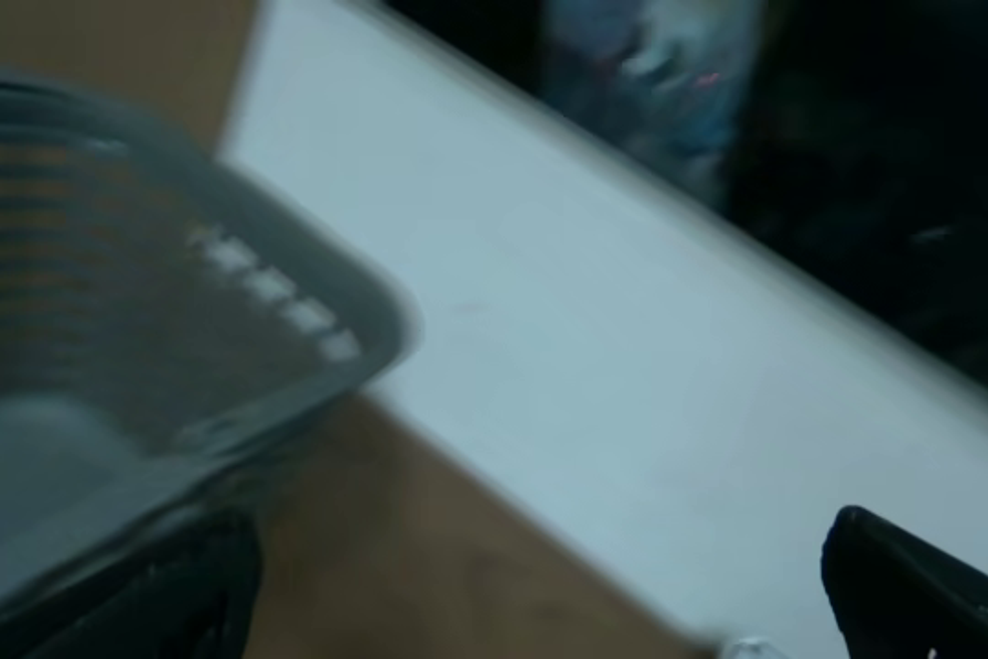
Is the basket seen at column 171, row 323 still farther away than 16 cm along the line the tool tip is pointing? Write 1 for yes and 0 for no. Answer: 1
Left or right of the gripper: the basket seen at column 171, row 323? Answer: left
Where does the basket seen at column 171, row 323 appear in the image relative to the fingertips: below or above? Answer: above
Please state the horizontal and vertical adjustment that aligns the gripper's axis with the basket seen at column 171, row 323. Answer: left 25.4 cm, down 10.3 cm
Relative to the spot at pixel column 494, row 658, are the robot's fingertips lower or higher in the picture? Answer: higher
